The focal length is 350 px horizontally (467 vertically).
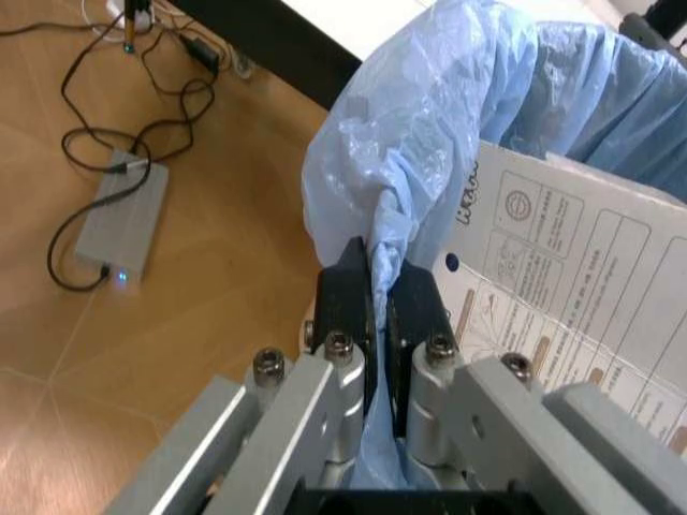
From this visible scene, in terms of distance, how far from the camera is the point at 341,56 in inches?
7.77

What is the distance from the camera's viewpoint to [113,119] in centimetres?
98.9

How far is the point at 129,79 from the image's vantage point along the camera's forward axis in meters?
1.07

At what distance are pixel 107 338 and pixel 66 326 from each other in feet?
0.27

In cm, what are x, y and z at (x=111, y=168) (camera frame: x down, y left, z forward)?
(-17.5, 59.0, 88.1)

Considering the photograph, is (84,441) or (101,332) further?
(101,332)

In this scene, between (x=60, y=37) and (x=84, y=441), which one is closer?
(x=84, y=441)

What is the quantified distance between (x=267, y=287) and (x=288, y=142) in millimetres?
472

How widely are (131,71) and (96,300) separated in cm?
59.7

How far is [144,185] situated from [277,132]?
50.4 centimetres

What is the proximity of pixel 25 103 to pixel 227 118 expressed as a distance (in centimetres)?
52.2

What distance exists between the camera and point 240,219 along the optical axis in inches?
41.64

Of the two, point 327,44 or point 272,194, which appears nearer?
point 327,44

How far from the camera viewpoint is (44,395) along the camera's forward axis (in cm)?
68.7

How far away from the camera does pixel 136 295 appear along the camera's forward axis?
2.751 feet

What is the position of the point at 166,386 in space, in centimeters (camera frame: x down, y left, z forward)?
(21.7, 40.1, 79.3)

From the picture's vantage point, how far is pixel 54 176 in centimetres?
85.4

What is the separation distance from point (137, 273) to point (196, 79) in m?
0.61

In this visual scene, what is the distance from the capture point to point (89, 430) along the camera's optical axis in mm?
699

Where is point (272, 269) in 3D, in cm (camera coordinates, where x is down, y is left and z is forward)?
(2.2, 20.9, 104.0)

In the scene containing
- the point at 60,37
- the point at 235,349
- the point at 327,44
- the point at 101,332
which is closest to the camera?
the point at 327,44

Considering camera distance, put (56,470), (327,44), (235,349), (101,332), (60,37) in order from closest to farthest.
(327,44)
(56,470)
(101,332)
(235,349)
(60,37)

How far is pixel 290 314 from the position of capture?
1011 mm
